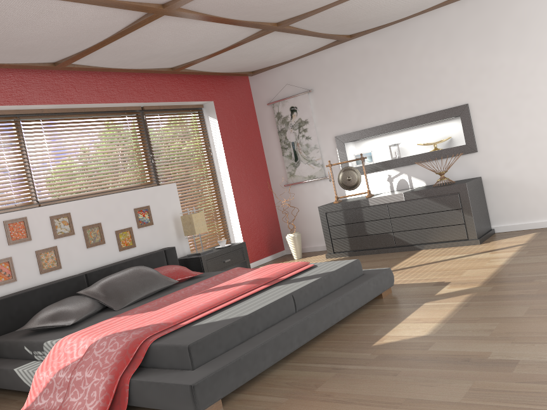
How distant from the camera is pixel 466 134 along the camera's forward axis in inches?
232

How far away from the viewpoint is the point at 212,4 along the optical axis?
4.07 m

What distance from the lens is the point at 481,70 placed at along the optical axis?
573cm

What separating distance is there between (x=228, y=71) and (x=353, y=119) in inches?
61.8

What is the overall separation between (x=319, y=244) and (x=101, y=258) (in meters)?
3.00

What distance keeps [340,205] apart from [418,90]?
1.50 m

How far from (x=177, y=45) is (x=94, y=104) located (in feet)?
3.87

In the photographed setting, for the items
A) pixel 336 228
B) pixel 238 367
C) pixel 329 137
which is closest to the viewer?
pixel 238 367

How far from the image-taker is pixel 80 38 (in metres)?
4.11

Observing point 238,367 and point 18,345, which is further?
point 18,345

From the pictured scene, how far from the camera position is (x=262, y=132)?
7.45 meters

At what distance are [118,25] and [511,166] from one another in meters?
4.00

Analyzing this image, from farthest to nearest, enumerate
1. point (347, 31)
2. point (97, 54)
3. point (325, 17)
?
1. point (347, 31)
2. point (325, 17)
3. point (97, 54)

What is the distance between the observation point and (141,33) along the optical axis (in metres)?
4.40

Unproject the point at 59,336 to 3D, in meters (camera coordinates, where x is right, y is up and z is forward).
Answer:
(-1.39, -0.86, 3.62)

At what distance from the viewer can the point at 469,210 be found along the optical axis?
5473mm

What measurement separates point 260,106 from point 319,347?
4.62 metres

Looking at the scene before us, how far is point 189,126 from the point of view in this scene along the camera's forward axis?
22.2 feet

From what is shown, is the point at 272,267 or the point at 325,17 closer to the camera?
the point at 272,267

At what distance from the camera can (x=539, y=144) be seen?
5.54 metres

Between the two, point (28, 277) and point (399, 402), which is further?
point (28, 277)

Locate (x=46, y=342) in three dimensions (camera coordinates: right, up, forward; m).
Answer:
(-1.45, -0.88, 3.55)

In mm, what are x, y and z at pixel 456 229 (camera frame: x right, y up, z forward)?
(1796, -236, 5576)
